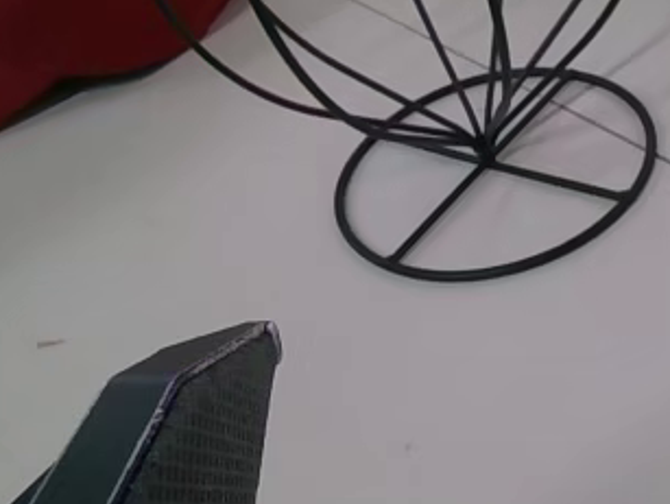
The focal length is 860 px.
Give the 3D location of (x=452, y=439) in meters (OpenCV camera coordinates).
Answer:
(0.034, 0.053, 0.242)

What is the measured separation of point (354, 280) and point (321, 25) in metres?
0.208

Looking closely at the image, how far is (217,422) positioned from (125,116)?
0.408 metres

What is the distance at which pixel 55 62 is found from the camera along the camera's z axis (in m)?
0.485

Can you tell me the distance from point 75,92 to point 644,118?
1.069ft

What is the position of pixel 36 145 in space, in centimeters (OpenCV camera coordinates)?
(-15.4, -5.6, 47.8)

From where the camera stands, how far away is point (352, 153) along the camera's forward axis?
1.211 ft

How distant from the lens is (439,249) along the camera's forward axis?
12.06 inches

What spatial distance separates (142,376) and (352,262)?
9.35 inches

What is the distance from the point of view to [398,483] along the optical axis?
0.237 metres

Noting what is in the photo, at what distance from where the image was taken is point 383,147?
0.364 m

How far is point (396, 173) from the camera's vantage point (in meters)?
0.348

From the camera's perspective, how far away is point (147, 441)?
7.0 cm

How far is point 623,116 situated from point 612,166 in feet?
0.095

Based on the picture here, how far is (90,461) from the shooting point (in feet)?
0.227

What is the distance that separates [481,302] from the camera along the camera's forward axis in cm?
28.0

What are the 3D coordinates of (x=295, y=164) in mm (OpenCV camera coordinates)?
(-15, -37, 378)
